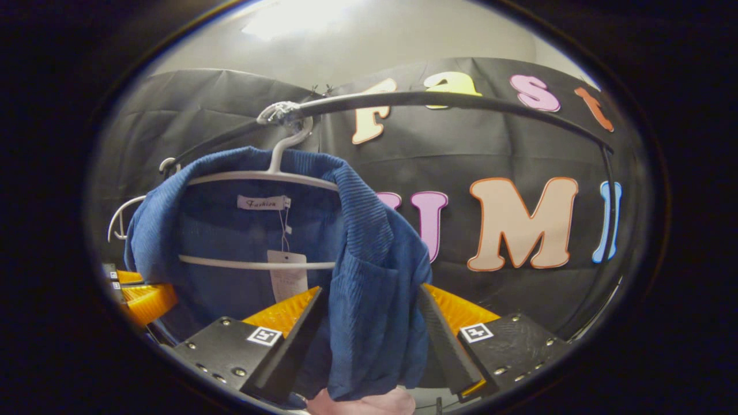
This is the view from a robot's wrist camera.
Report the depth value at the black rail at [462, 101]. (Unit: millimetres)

Approximately 123 mm

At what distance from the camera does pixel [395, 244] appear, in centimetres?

Approximately 20.1 cm

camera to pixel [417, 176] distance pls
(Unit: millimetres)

Approximately 558 mm

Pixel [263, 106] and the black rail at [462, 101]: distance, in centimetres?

Approximately 89.4 cm

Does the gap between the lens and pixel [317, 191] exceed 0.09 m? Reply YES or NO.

YES

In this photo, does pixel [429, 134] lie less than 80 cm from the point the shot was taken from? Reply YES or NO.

YES

